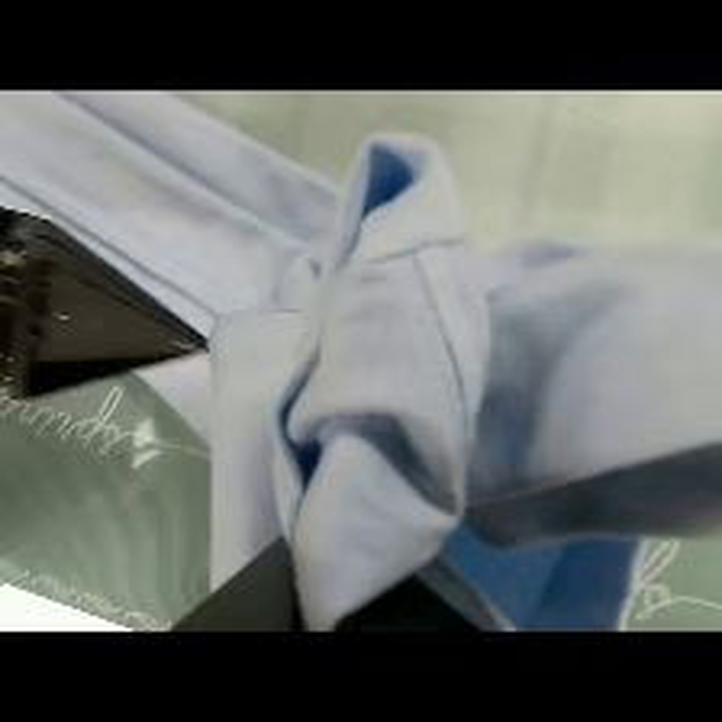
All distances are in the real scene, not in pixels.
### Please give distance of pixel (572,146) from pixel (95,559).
367 millimeters

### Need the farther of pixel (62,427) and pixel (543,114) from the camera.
Pixel (62,427)

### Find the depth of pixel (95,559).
476 millimeters

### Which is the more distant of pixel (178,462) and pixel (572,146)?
Pixel (178,462)

